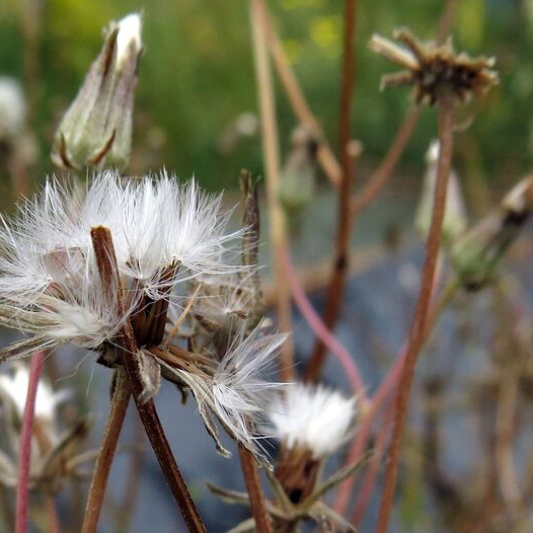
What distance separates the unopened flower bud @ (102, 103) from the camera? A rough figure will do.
About 11 cm.
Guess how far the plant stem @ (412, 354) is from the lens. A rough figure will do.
About 10 cm.
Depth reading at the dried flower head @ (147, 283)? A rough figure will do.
About 9 cm.
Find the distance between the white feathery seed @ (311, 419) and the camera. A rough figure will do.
About 11 cm.
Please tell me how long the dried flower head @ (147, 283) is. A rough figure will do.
About 2 cm.
